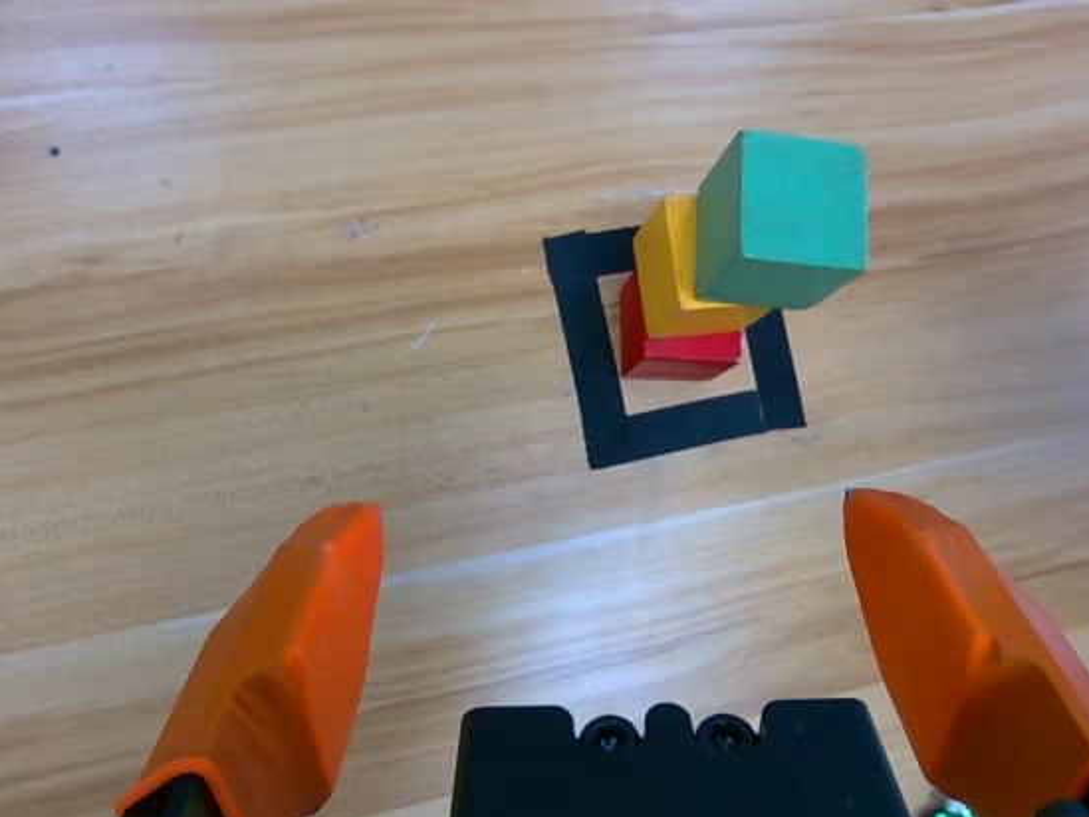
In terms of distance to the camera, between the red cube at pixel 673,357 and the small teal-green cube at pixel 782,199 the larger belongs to the red cube.
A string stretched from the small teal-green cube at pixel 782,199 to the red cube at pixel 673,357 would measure 8.7 centimeters.
